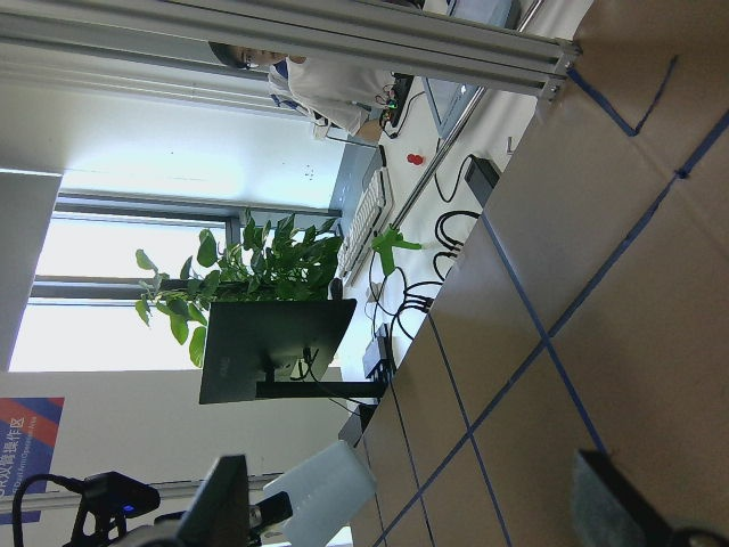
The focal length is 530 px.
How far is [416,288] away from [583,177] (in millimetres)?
556

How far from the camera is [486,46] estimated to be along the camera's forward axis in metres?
0.575

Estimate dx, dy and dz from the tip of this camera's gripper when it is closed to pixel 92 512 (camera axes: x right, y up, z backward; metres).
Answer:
(-0.264, -0.162, -0.325)

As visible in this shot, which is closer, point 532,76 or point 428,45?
point 428,45

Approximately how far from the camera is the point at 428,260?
1.158 meters

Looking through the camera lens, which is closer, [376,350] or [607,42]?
[607,42]

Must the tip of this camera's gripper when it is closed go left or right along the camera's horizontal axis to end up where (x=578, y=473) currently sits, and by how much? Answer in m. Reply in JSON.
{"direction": "right", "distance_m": 0.044}

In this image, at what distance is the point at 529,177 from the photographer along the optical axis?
2.280ft

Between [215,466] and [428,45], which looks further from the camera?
[428,45]

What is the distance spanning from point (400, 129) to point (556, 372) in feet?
2.796

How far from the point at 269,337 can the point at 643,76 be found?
2.949ft

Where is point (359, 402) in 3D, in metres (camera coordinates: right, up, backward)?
(-0.019, -0.333, -1.362)

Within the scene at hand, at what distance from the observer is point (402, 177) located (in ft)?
4.238

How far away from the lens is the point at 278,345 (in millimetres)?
1230

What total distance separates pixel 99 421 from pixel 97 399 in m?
0.117

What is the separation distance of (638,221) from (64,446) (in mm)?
2560

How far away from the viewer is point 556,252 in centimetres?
63.9

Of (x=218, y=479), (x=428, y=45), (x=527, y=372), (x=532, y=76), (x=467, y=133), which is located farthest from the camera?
(x=467, y=133)

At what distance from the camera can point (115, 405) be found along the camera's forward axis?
2.514m

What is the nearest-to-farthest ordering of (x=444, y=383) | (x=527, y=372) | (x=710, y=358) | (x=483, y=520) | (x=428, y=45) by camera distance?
(x=710, y=358) → (x=428, y=45) → (x=527, y=372) → (x=483, y=520) → (x=444, y=383)

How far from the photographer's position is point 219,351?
120.4 centimetres

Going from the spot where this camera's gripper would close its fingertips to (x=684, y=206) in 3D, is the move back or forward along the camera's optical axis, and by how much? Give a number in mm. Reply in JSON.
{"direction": "forward", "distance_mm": 317}

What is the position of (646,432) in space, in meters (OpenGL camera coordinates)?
(0.268, -0.152, -0.506)

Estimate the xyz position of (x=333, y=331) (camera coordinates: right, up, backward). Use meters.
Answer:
(-0.079, -0.134, -1.237)

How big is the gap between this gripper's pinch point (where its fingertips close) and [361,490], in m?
0.371

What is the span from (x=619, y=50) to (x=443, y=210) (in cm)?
55.9

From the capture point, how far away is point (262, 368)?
1.292 meters
